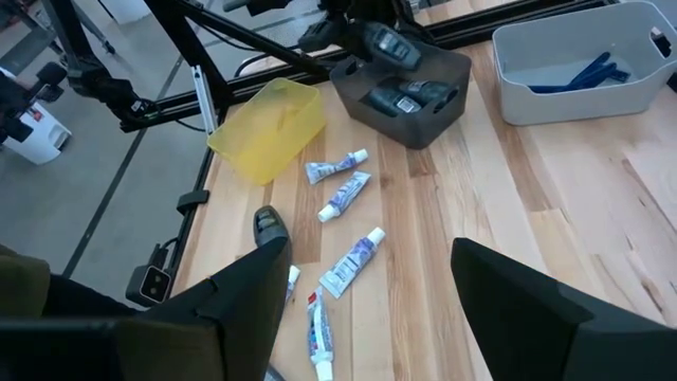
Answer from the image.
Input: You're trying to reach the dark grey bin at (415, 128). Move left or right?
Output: right
